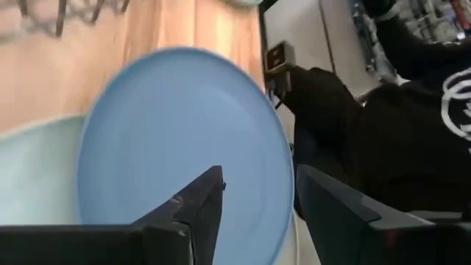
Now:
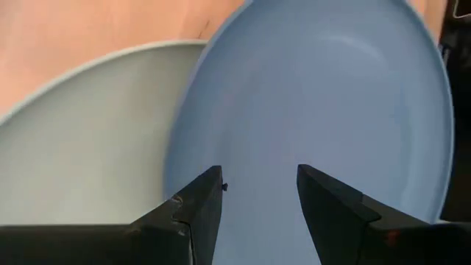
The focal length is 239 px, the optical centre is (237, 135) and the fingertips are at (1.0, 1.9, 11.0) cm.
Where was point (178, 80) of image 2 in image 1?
[70, 146]
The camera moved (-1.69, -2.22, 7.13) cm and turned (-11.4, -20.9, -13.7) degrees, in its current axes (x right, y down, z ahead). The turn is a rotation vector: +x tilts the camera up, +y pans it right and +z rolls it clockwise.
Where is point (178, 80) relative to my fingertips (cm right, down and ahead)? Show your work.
Match in image 1: (70, 146)
Lens distortion: small
Without the rotation = (70, 146) rotated by (11.4, 20.9, 13.7) degrees = (182, 75)
Disparity in y = 75 − 80 = -5 px, too small to triangulate
Depth ≈ 16.6 cm
Right of the camera = (x − centre x) × depth ÷ focal length = (178 − 237) × 16.6 ÷ 239 = -4.1 cm
Down from the camera = (y − centre y) × depth ÷ focal length = (80 − 135) × 16.6 ÷ 239 = -3.8 cm
From the fingertips = (right, down, depth) − fingertips = (-4.1, -3.8, 16.6) − (1.0, 1.9, 11.0) = (-5.1, -5.7, 5.6) cm
If I closed now, would that point be between the fingertips? no
